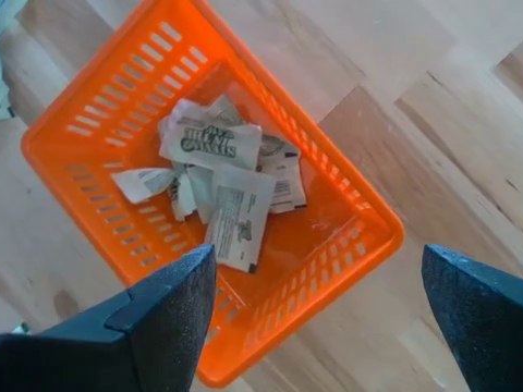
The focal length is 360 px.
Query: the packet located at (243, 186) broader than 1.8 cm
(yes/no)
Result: yes
